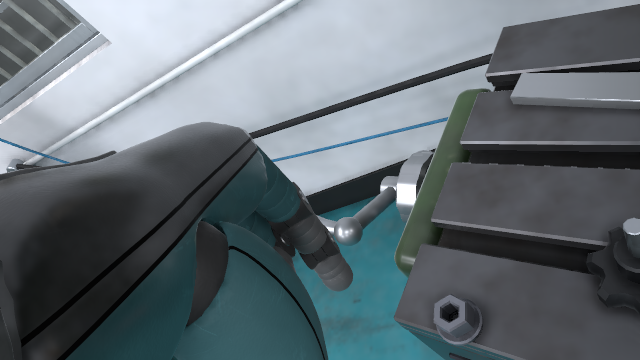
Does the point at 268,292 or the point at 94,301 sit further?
the point at 268,292

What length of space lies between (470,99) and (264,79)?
1.12 meters

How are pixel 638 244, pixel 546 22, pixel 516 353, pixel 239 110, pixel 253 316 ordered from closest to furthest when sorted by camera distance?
pixel 253 316, pixel 638 244, pixel 516 353, pixel 546 22, pixel 239 110

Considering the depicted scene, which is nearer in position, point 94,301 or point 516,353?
point 94,301

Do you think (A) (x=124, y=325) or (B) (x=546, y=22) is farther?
(B) (x=546, y=22)

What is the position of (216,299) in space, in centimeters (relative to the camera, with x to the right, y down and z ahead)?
(-2.0, 2.3, 8.5)

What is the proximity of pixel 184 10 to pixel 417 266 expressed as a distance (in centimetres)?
117.5

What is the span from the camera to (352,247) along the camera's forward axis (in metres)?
1.75

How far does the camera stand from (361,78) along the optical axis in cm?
139.5

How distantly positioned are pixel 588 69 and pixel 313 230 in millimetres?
236

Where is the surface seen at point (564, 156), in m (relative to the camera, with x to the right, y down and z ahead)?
(0.158, -0.015, 0.292)

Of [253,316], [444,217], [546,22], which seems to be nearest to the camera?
[253,316]

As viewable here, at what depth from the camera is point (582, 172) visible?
25.9 cm

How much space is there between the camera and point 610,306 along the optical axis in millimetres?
210

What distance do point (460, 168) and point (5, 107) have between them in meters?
1.82

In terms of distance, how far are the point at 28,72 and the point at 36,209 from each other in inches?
70.18

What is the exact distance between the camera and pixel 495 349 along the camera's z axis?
0.23 m

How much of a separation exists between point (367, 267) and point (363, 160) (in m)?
0.39

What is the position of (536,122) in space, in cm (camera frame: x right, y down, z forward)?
(14.1, -3.8, 29.5)

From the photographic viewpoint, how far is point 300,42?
1306 millimetres

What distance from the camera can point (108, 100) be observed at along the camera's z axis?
4.968 ft

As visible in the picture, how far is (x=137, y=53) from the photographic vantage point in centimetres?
136.2

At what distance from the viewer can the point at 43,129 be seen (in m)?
1.64
